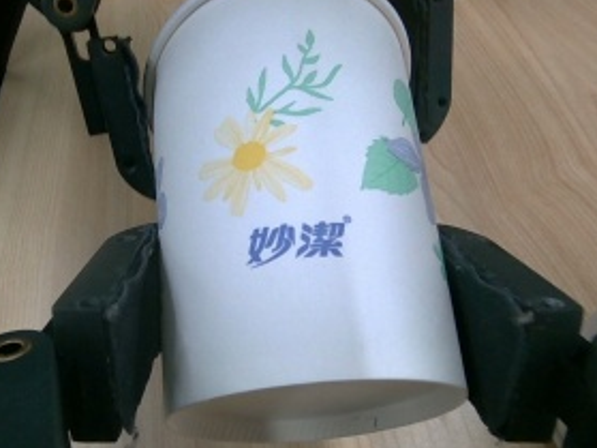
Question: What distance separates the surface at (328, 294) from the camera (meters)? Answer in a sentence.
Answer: Its depth is about 0.066 m.

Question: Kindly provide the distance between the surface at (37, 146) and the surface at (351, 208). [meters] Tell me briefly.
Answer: Around 0.264 m.

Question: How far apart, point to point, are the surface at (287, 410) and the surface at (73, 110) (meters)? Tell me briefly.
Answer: ~0.277 m

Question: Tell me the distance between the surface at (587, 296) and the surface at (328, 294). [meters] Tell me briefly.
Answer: 0.175 m or so.

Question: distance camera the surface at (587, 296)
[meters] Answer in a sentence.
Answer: That's 0.199 m.

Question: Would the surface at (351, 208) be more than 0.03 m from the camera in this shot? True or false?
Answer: True

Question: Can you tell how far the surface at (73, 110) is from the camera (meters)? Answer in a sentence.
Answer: Its depth is about 0.288 m.

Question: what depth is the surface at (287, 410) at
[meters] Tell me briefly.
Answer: Maybe 0.074 m.

